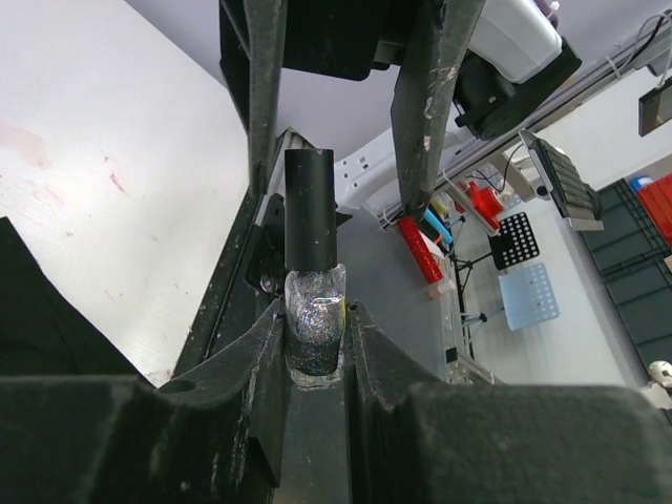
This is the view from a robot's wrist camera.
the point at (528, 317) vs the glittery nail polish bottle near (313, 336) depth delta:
234.2 cm
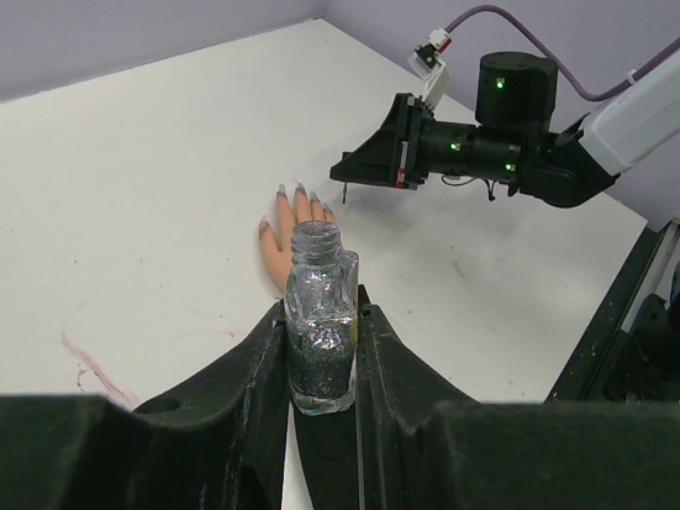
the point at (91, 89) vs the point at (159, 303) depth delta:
19.3 cm
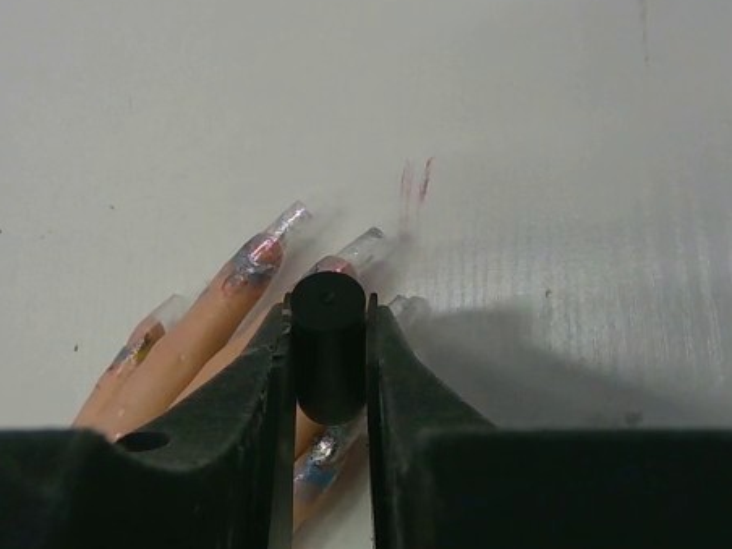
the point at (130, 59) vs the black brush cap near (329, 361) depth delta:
12.8 cm
